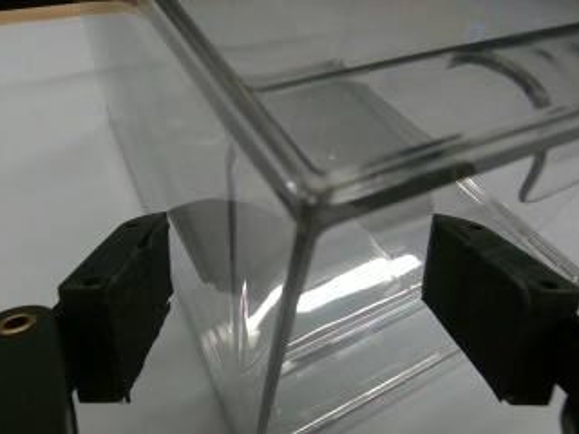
Seen from the camera, the spot at 31,75 lies at a depth of 234 millimeters.
Going straight from the spot at 408,315 to the spot at 51,107 covers 216 millimeters.
From the lens, the spot at 382,413 is about 129 millimeters away.
From the viewpoint of this photo, the spot at 408,315 is 154 millimeters away.
